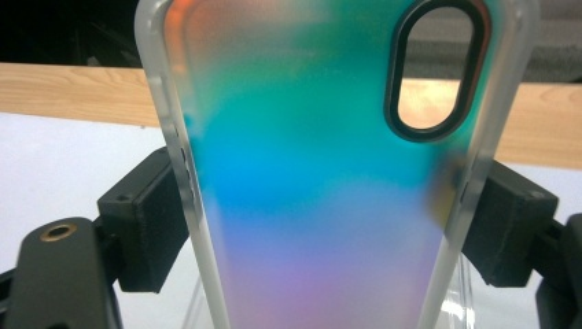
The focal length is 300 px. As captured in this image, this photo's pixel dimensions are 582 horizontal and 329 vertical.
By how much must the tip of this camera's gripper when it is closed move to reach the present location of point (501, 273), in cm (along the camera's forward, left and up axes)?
(-3.3, -4.8, -2.3)

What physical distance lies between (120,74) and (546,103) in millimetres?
453

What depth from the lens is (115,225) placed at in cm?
7.1

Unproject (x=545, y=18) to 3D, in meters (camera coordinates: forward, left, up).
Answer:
(1.207, -1.037, 0.593)

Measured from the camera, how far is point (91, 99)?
356 mm

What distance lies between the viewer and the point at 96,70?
388 millimetres

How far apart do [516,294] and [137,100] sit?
1.233 ft

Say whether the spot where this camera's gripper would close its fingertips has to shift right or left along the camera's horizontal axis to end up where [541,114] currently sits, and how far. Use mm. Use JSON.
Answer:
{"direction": "right", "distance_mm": 200}

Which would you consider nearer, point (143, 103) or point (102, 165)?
point (102, 165)

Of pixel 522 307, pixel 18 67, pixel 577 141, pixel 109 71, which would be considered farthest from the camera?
pixel 18 67

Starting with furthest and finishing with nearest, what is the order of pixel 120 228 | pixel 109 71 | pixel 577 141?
pixel 109 71 → pixel 577 141 → pixel 120 228

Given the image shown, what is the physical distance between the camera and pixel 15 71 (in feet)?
1.379

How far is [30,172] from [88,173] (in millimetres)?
64

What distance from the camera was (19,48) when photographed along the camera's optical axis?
3.918 ft

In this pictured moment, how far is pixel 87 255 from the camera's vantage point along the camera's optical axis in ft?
0.200

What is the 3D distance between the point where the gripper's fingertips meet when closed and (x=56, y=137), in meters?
0.306

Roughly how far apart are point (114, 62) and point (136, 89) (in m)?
1.265

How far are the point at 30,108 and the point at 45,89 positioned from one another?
0.033 meters

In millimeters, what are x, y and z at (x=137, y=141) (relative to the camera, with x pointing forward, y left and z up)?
(274, 140, 21)

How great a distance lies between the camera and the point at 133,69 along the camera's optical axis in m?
0.365

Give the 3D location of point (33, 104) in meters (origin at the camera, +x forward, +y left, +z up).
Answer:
(0.369, 0.321, 0.074)

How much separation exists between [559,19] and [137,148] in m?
1.621

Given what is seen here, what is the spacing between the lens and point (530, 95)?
258mm

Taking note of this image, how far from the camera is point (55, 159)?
27.9 cm

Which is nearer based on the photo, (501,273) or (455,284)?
(501,273)

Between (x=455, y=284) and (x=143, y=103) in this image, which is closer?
(x=455, y=284)

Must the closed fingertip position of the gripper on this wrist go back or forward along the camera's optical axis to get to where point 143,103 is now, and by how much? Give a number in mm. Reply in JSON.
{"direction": "forward", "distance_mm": 223}
